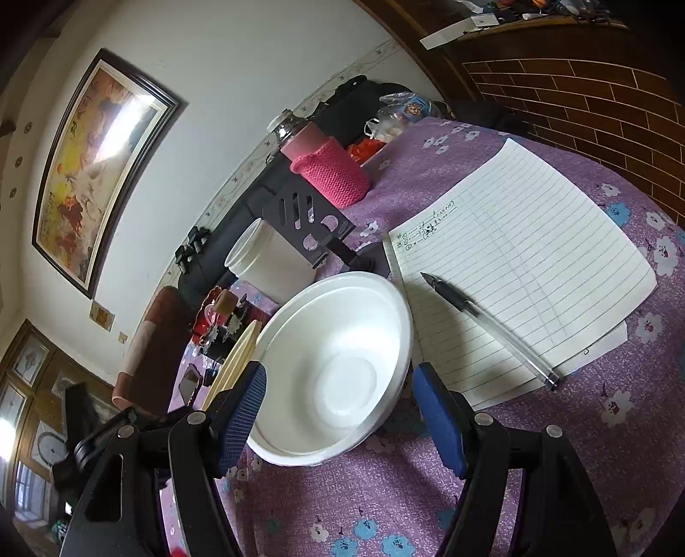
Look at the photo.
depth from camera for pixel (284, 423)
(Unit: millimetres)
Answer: 192 millimetres
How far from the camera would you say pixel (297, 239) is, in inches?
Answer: 10.3 inches
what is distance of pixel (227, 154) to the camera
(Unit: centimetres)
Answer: 130.9 centimetres
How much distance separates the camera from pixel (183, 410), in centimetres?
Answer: 20.0 centimetres
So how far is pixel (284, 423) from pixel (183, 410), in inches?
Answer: 4.1 inches
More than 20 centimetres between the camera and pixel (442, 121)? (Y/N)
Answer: Y
